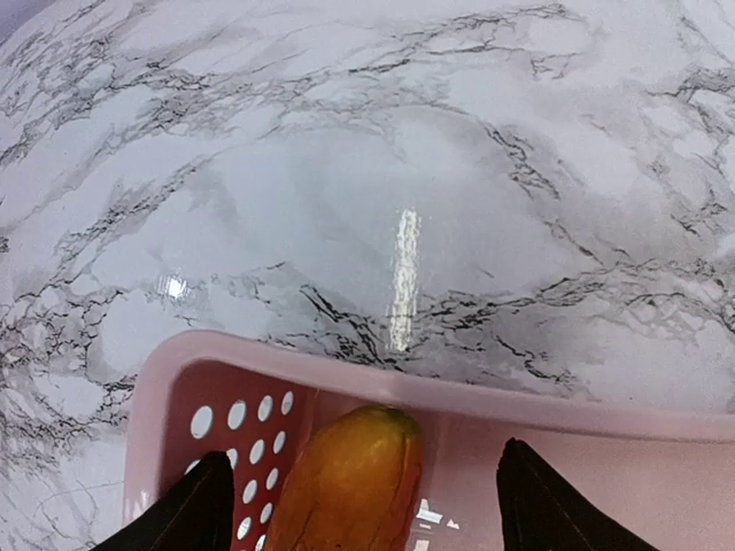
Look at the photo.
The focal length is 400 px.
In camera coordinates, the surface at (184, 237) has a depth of 180 millimeters.
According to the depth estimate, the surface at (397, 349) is 148 millimeters from the camera.
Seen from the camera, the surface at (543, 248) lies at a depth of 143 millimeters.
